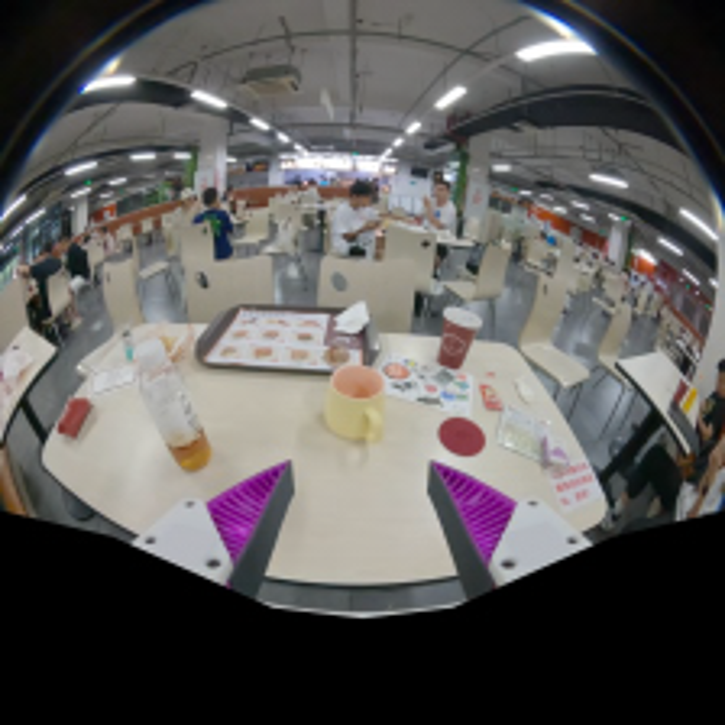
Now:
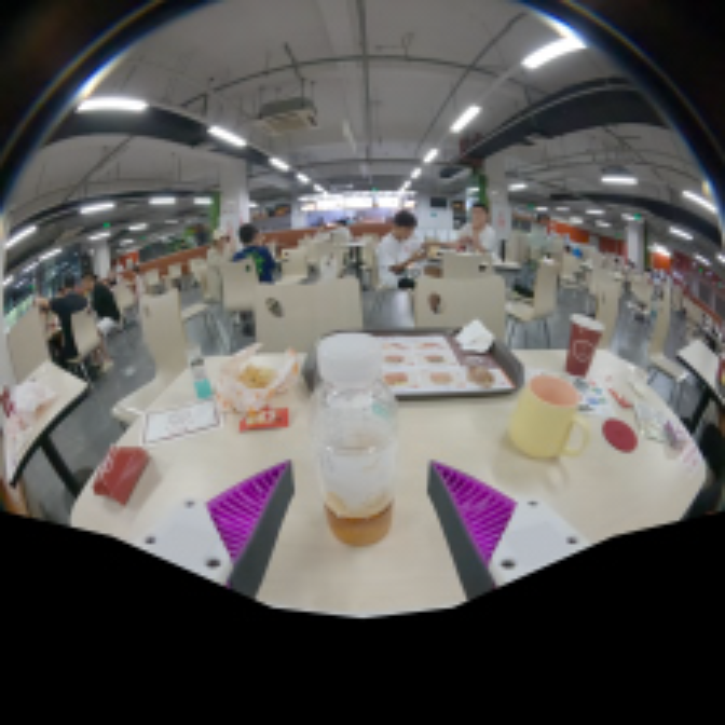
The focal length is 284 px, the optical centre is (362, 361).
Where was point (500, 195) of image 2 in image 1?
[480, 174]
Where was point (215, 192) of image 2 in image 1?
[195, 148]
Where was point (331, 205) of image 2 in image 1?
[310, 164]
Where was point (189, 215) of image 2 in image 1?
[168, 168]
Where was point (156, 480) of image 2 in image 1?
[94, 421]
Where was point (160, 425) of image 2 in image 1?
[101, 381]
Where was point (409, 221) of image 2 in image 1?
[368, 191]
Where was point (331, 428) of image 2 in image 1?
[143, 391]
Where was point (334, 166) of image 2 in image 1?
[317, 128]
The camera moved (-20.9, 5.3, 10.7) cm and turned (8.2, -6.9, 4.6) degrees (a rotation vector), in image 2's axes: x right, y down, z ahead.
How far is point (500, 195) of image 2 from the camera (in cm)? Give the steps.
Same point in image 1: (480, 174)
Lens distortion: too large to triangulate
Depth by eye ≈ 572.3 cm
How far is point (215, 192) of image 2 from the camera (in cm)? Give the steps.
Same point in image 1: (195, 148)
Lens distortion: too large to triangulate
Depth by eye ≈ 587.5 cm
